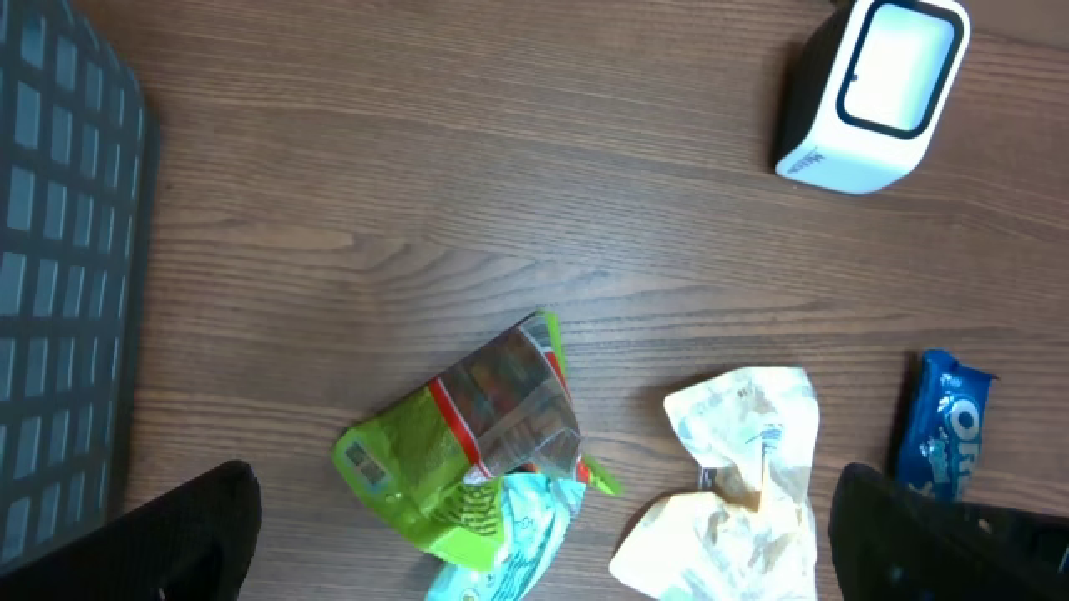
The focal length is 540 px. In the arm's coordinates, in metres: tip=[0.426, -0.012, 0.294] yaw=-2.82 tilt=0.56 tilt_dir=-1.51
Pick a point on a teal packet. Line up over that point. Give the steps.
Teal packet: at (540, 499)
Where the gripper would land: (469, 387)
Error right in the picture ≈ 0.044 m
Error up in the picture ≈ -0.070 m
Picture right, in the arm's axes = (cos(yaw), sin(yaw)) = (cos(-2.82), sin(-2.82)) = (-0.949, -0.316)
Picture up, in the arm's axes = (-sin(yaw), cos(yaw)) = (0.316, -0.949)
Move = error right × picture right + error up × picture up = 0.044 × (-0.949, -0.316) + (-0.070) × (0.316, -0.949) = (-0.064, 0.053) m
New position = tip + move = (0.426, -0.012) + (-0.064, 0.053) = (0.362, 0.041) m
Length of the move = √((-0.064)² + 0.053²) = 0.083 m
Already lined up (within 0.02 m)? 0.083 ≥ 0.02, so no
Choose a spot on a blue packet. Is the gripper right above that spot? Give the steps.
Blue packet: at (941, 443)
Where the gripper would land: (469, 387)
Error right in the picture ≈ 0.358 m
Error up in the picture ≈ -0.043 m
Picture right, in the arm's axes = (cos(yaw), sin(yaw)) = (cos(-2.82), sin(-2.82)) = (-0.949, -0.316)
Picture up, in the arm's axes = (-sin(yaw), cos(yaw)) = (0.316, -0.949)
Move = error right × picture right + error up × picture up = 0.358 × (-0.949, -0.316) + (-0.043) × (0.316, -0.949) = (-0.353, -0.072) m
New position = tip + move = (0.426, -0.012) + (-0.353, -0.072) = (0.073, -0.084) m
Length of the move = √((-0.353)² + (-0.072)²) = 0.360 m
Lined up (within 0.02 m)? 0.360 ≥ 0.02, so no
